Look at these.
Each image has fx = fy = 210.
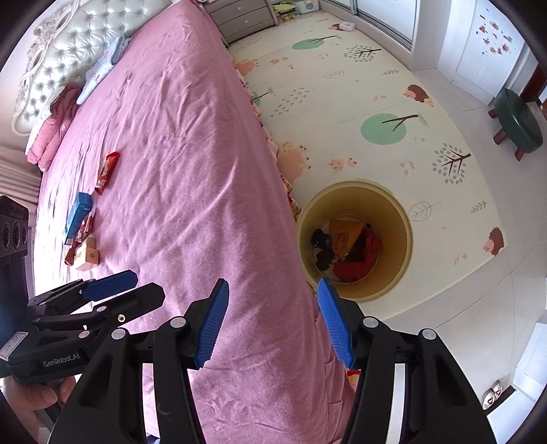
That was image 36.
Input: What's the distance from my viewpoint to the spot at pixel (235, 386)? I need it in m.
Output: 0.216 m
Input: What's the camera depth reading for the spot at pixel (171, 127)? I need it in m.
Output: 0.332 m
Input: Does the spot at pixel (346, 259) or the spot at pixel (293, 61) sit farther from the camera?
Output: the spot at pixel (293, 61)
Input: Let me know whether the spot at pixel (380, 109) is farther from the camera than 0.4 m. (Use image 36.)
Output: yep
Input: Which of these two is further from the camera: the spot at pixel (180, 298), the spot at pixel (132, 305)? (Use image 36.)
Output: the spot at pixel (180, 298)
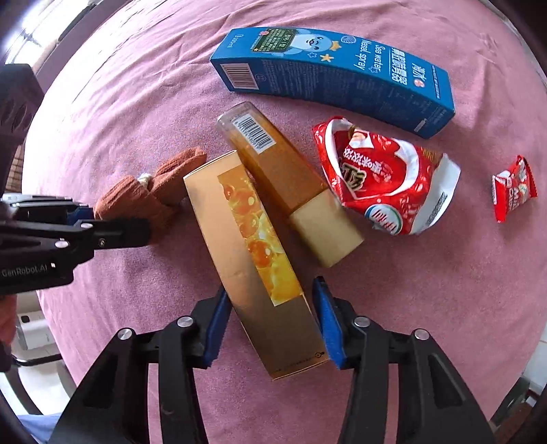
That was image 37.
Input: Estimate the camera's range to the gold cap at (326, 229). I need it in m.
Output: 0.102 m
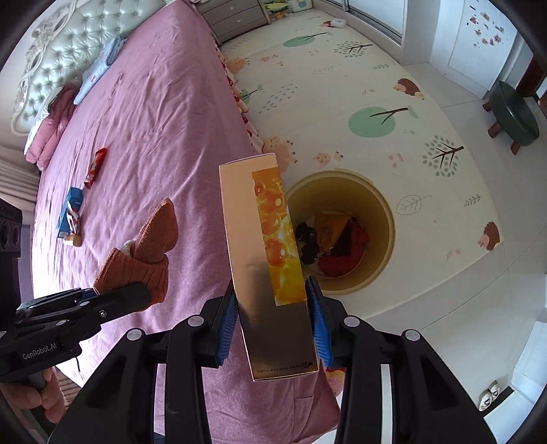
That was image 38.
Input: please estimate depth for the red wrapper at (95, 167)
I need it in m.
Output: 0.366 m
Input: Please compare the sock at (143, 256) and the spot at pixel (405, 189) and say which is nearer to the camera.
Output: the sock at (143, 256)
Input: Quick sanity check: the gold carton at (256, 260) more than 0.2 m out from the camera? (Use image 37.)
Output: nope
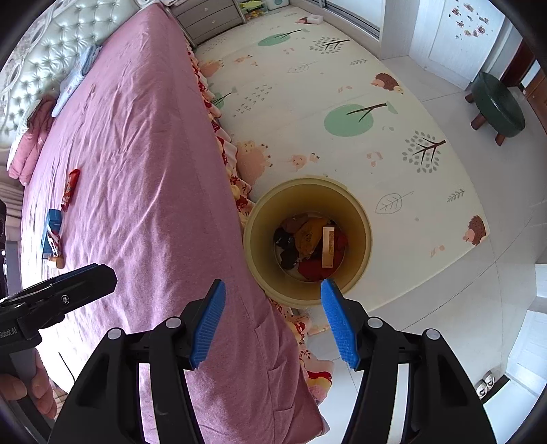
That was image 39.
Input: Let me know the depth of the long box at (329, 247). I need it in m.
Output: 0.615 m
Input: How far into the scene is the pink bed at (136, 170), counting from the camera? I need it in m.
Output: 0.278 m
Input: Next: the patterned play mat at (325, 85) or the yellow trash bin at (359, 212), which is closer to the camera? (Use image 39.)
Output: the yellow trash bin
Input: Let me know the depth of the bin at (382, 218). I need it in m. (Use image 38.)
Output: 0.447 m
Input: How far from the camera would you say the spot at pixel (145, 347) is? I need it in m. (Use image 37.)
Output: 0.063 m
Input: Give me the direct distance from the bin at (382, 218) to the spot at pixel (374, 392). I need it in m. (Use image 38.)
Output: 0.474 m
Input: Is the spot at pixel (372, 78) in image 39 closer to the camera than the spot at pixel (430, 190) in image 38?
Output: nope
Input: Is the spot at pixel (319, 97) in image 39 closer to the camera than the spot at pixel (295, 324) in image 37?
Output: nope
